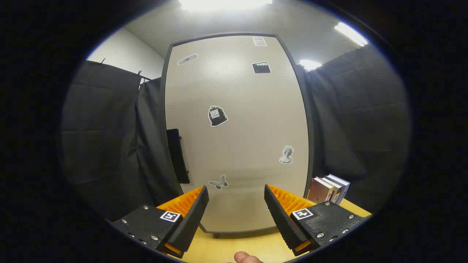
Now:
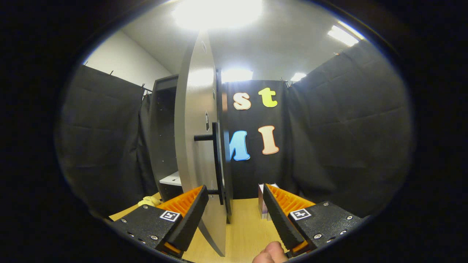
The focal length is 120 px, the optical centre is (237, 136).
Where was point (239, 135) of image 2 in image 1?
hidden
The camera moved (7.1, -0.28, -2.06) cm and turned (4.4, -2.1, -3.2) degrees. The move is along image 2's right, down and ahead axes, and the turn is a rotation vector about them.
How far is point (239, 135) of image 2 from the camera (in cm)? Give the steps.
Same point in image 1: hidden, so can't triangulate
Depth ≈ 109.2 cm
